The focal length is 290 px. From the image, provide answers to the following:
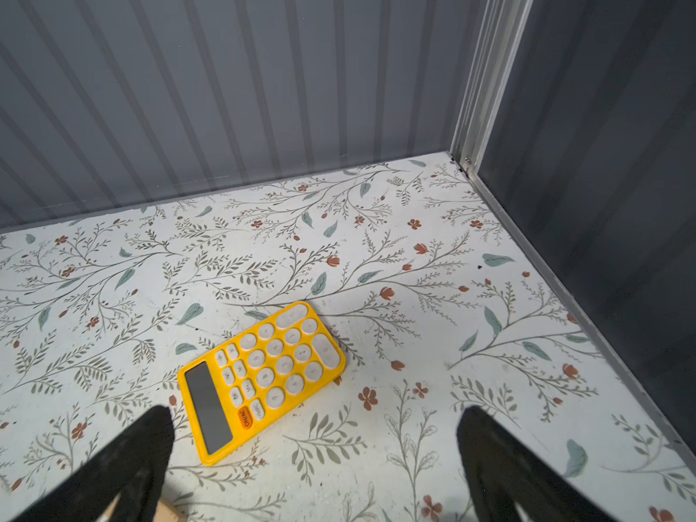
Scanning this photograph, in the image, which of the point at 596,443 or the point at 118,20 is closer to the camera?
the point at 596,443

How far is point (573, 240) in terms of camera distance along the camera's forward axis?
35.6cm

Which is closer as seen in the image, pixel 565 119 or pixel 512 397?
pixel 512 397

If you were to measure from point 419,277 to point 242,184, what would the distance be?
13.01 inches

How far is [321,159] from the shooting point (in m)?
0.483

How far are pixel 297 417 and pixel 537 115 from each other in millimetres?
415

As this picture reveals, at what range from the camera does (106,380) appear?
0.270 meters

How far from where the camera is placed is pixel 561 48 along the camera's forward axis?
13.02 inches

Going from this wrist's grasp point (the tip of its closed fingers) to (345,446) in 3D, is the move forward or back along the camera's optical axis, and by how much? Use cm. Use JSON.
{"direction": "forward", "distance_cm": 14.6}

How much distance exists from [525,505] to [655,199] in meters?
0.309

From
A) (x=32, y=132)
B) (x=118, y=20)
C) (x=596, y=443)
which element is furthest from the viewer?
(x=32, y=132)

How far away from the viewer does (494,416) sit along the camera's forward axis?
255 millimetres

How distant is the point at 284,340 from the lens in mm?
283

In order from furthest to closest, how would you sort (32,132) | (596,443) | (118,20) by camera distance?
(32,132) → (118,20) → (596,443)

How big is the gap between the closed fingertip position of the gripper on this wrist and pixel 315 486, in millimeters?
172

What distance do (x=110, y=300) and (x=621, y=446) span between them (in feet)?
1.655

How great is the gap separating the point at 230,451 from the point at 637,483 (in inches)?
11.55

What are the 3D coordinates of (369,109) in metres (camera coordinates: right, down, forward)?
(0.030, -0.213, 0.440)

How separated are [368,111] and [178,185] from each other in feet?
1.080

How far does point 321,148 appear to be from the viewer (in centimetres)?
47.0

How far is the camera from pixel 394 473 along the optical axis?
23.1 centimetres

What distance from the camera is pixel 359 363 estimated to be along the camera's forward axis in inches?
11.08

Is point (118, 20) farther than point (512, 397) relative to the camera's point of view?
Yes

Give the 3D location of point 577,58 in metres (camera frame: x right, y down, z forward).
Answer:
(0.227, -0.190, 0.316)

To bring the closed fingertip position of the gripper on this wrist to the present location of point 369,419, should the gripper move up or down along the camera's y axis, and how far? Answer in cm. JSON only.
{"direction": "down", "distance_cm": 7.6}

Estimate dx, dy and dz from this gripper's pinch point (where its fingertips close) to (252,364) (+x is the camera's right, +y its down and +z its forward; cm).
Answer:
(-7.8, 4.1, 17.0)

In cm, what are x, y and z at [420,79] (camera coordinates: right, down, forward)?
(10.0, -24.2, 42.4)
